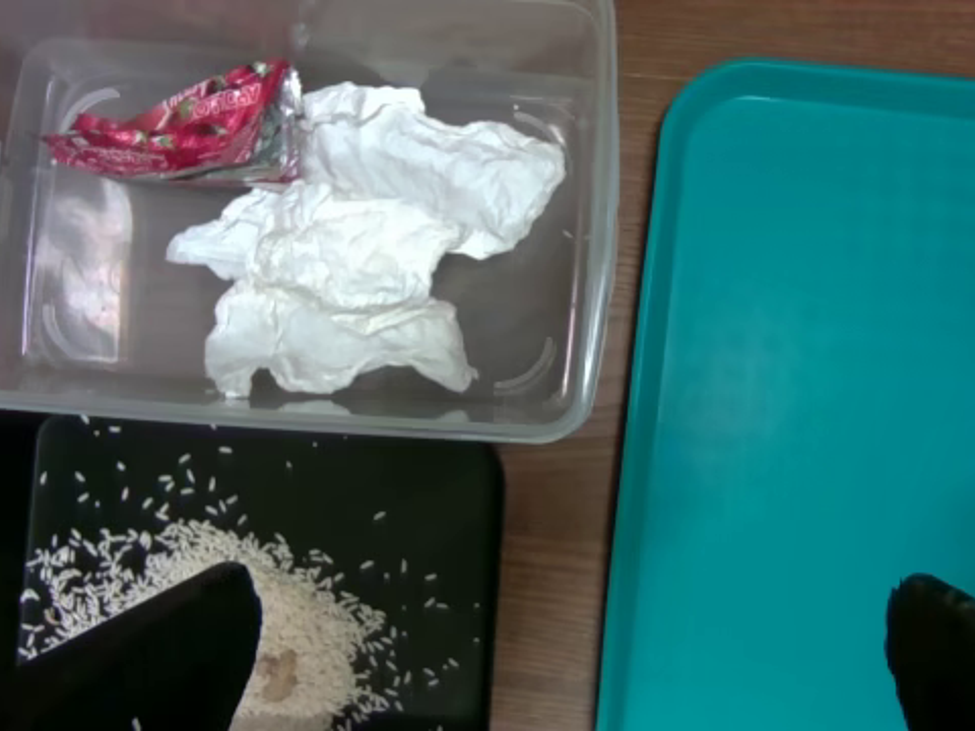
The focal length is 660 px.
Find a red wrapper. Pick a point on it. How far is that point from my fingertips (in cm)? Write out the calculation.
Where the fingertips would meet: pixel (570, 601), depth ≈ 9.5 cm
Red wrapper: pixel (212, 139), depth ≈ 31.8 cm
Ahead = object depth - fingertip depth = 31.8 - 9.5 = 22.3 cm
Right of the fingertips ≈ -17.6 cm
Down from the fingertips ≈ -14.5 cm
Straight-line distance = √(ahead² + right² + down²) = √(22.3² + (-17.6)² + (-14.5)²) = 31.9 cm
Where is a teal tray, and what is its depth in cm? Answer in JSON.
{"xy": [866, 447], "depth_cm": 34.8}
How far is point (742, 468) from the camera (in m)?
0.35
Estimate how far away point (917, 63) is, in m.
0.36
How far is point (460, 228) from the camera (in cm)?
32.0
